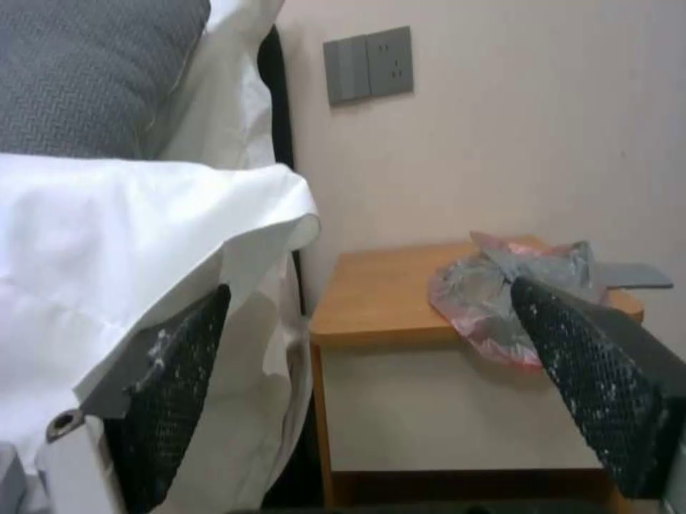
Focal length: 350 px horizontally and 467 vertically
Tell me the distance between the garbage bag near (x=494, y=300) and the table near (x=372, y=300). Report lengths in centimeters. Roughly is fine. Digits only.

16

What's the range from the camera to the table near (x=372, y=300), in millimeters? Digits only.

510

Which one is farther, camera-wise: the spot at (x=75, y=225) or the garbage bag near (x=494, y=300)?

garbage bag near (x=494, y=300)

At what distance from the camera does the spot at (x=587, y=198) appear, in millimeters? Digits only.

656

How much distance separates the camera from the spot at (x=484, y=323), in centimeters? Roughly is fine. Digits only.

41

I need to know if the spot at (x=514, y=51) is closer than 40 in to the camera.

Yes

